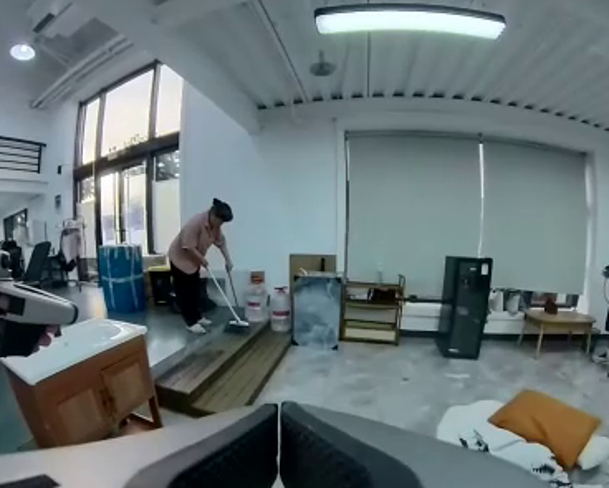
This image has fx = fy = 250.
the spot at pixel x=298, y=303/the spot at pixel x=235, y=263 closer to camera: the spot at pixel x=298, y=303
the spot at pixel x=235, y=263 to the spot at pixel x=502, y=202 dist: 3.56 m
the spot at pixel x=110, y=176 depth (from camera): 4.32 m
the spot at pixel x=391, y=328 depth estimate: 2.72 m
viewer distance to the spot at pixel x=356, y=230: 3.14 m
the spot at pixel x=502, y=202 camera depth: 2.76 m
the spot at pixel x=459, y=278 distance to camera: 2.24 m
